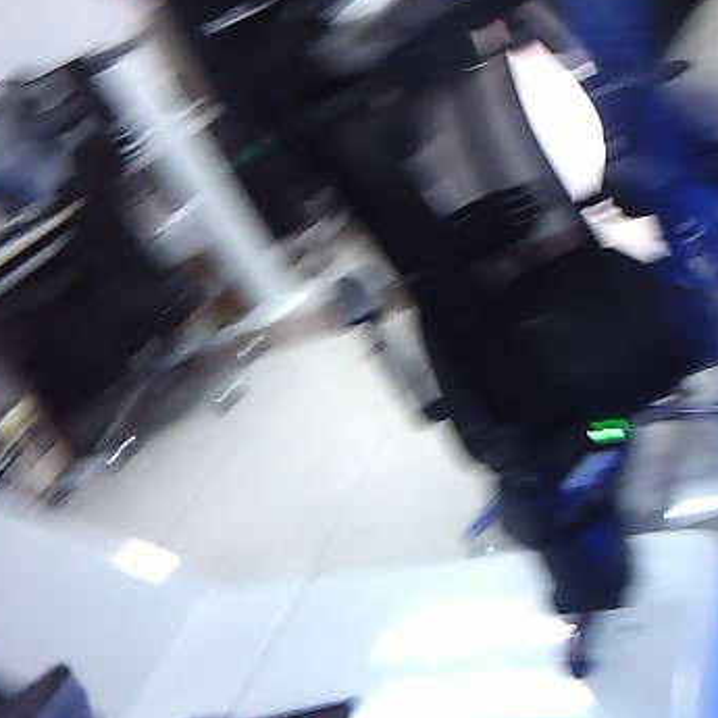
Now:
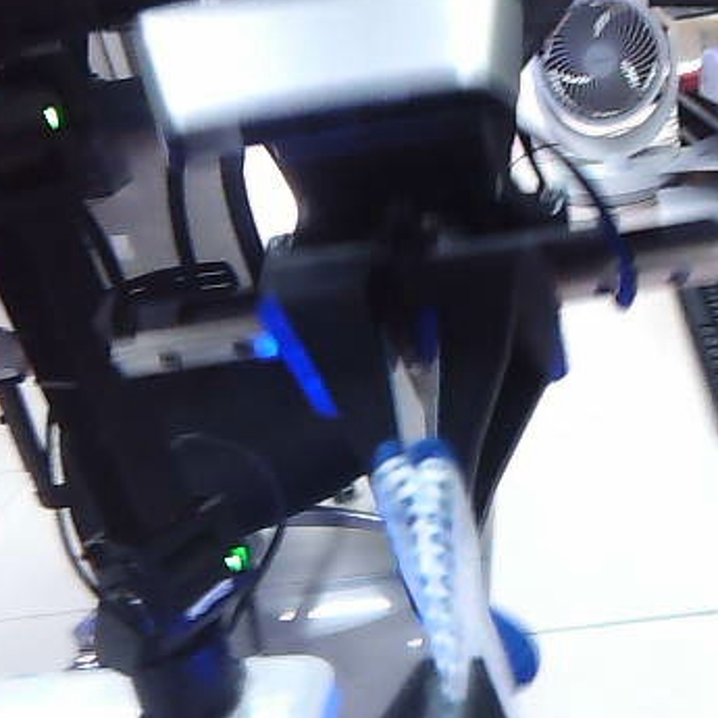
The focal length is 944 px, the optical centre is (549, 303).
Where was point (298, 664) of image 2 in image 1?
[685, 538]
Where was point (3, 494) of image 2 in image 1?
[387, 419]
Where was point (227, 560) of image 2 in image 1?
[601, 438]
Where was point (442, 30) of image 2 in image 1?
out of view
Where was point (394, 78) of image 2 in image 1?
out of view
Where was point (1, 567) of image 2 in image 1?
[395, 485]
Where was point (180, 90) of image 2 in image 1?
moved
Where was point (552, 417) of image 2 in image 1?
out of view
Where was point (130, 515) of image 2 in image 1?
[504, 400]
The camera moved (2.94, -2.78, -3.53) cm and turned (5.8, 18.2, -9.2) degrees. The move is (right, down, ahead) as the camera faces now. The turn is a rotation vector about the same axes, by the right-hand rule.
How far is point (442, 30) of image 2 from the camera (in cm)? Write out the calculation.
Same point in image 1: out of view, so can't triangulate
Depth ≈ 17.9 cm
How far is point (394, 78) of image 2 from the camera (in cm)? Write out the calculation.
Same point in image 1: out of view, so can't triangulate
Depth ≈ 18.0 cm
